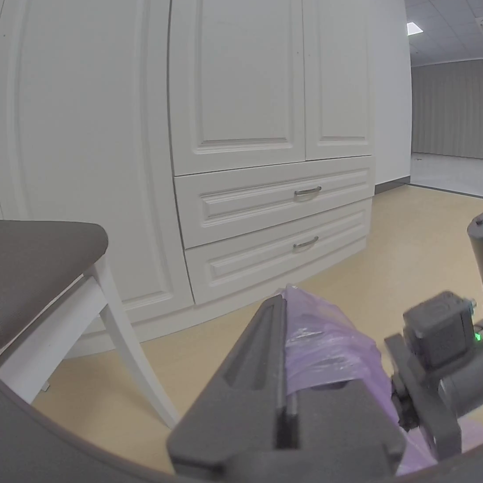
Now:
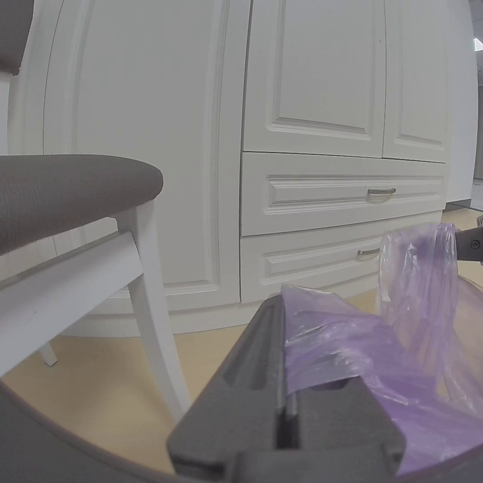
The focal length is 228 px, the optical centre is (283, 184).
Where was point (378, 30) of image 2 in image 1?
[296, 41]
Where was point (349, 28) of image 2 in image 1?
[267, 45]
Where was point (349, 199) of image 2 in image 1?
[278, 202]
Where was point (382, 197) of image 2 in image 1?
[310, 195]
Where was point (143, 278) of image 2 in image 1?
[108, 306]
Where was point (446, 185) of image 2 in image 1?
[373, 174]
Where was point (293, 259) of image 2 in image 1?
[235, 261]
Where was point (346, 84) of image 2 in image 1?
[265, 99]
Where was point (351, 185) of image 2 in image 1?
[278, 190]
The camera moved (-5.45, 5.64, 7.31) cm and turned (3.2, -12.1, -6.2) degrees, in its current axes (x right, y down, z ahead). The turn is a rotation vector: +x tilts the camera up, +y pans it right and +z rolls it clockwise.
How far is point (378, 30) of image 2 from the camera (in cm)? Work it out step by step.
Same point in image 1: (296, 41)
Lens distortion: too large to triangulate
Estimated depth ~ 54.6 cm
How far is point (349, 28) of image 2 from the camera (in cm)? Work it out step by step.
Same point in image 1: (267, 45)
Lens distortion: too large to triangulate
Estimated depth ~ 50.9 cm
